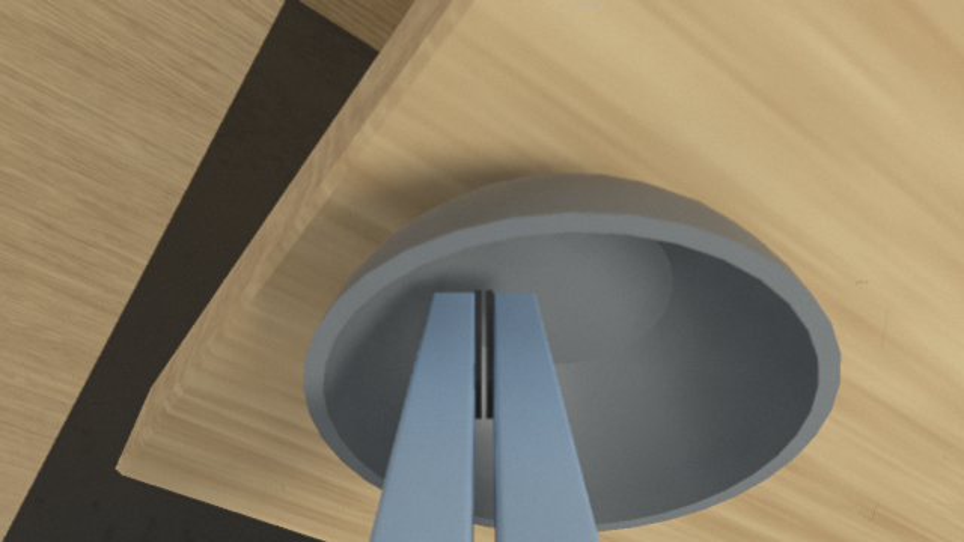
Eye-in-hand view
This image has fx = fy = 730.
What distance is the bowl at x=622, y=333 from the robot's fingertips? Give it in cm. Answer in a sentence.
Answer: Measured from the fingertips, the bowl at x=622, y=333 is 3 cm away.
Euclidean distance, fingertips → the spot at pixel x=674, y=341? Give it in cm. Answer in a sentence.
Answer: From the fingertips, the distance to the spot at pixel x=674, y=341 comes to 4 cm.
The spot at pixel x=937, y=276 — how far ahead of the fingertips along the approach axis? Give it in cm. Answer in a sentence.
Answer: Projected onto the approach axis, the distance from the fingertips to the spot at pixel x=937, y=276 comes to 1 cm.
